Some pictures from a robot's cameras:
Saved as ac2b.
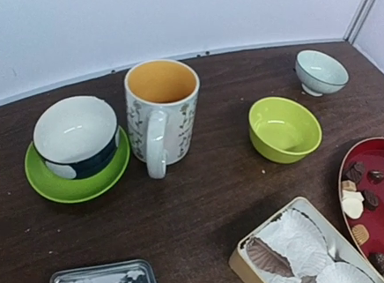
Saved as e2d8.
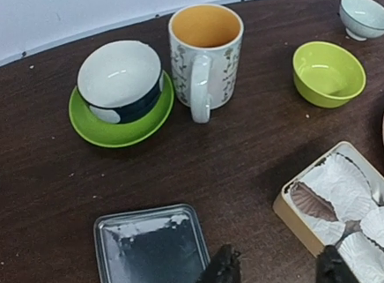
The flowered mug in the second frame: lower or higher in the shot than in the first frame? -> higher
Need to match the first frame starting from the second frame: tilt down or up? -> up
